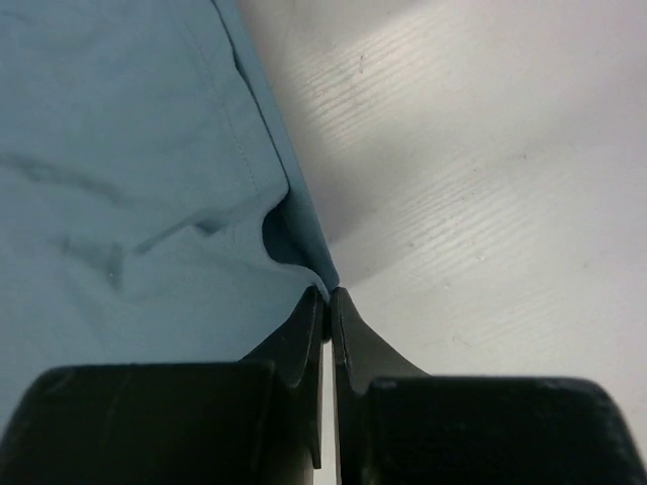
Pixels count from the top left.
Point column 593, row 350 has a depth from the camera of 230 mm.
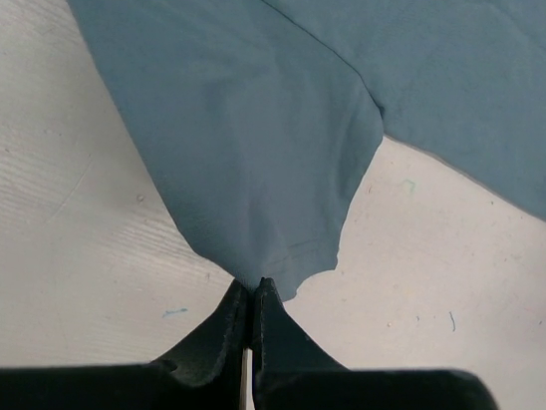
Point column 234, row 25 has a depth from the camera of 222 mm.
